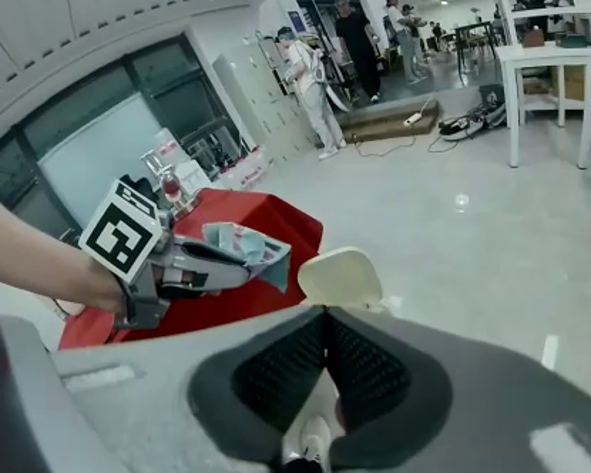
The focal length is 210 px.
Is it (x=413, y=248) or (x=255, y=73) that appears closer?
(x=413, y=248)

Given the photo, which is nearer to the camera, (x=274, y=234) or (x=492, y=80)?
(x=274, y=234)

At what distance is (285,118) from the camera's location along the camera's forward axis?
282.5cm

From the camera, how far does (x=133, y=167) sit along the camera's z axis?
2455 millimetres

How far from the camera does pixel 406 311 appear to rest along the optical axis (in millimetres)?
889

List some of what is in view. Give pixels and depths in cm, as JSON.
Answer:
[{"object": "wrapper", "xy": [251, 248], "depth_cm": 31.7}]

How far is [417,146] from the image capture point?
5.948 ft

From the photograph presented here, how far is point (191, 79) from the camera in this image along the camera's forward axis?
251.4cm

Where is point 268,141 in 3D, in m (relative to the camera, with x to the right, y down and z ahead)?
(-0.401, -1.306, 2.836)

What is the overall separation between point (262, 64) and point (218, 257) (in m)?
3.155

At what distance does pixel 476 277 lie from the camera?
2.586 feet

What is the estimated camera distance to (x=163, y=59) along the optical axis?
224.0 cm

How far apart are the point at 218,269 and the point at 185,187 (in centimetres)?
246.1

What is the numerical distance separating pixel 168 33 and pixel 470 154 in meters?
3.910

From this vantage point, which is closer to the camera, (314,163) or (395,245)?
(395,245)

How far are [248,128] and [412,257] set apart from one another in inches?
112.04

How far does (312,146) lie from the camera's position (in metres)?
3.215

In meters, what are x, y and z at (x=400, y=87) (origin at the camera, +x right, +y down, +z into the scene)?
(1.703, -2.434, 2.771)
